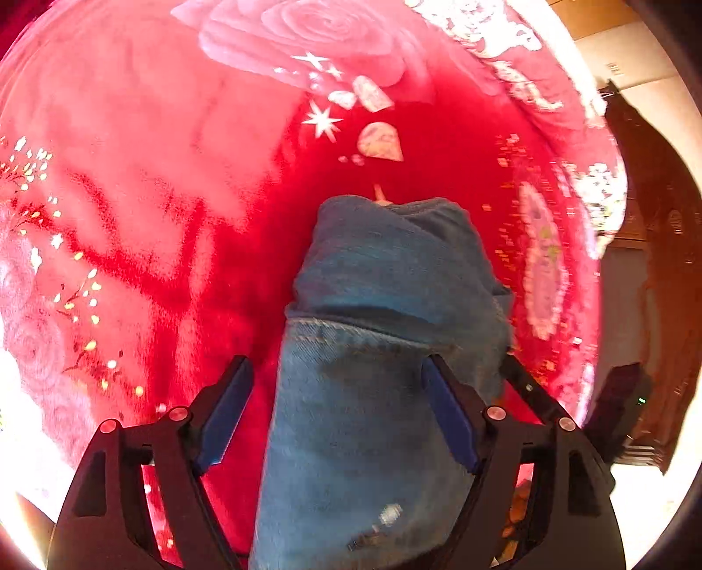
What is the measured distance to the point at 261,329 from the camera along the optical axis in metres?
0.125

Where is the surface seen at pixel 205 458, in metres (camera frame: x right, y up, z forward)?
(-0.039, -0.050, 0.060)

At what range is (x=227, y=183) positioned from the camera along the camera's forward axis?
0.402 feet

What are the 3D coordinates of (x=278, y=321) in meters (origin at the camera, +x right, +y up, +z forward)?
(-0.029, -0.017, 0.130)

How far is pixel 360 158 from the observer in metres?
0.163

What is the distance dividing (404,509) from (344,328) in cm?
9.9

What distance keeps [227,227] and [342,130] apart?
0.101m

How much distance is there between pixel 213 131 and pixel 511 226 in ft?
1.002

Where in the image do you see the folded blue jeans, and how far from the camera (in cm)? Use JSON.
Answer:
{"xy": [386, 351], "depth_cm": 10.8}

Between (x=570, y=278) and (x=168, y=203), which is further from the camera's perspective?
(x=570, y=278)

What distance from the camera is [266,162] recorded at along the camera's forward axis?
0.435 feet

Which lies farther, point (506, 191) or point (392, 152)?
point (506, 191)

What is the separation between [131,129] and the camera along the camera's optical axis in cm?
9.6

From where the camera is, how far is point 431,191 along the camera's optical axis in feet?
0.633

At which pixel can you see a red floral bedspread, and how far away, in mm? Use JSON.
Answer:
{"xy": [154, 197], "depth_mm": 104}

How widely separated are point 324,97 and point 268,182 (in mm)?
82

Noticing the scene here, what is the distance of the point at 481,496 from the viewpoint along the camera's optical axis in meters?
0.041

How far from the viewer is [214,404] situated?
0.078m

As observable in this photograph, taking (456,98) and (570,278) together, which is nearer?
(456,98)
